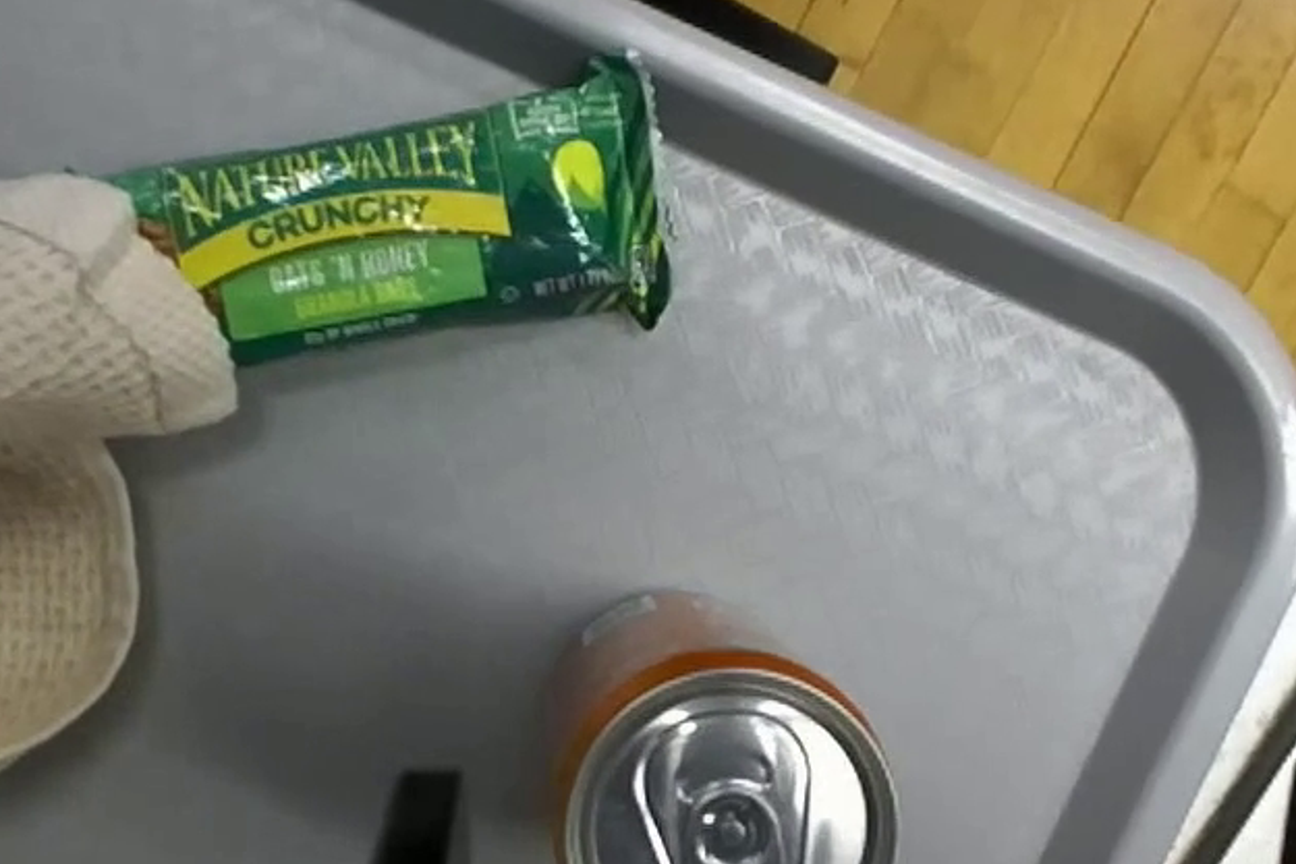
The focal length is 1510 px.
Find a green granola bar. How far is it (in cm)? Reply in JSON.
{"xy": [471, 216], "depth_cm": 30.4}
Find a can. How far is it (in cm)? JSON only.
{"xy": [720, 775], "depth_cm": 24.0}
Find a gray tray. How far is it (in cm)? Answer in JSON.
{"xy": [942, 438], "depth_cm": 33.7}
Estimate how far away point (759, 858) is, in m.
0.242
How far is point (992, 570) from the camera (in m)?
0.341
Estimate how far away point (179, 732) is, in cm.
34.0
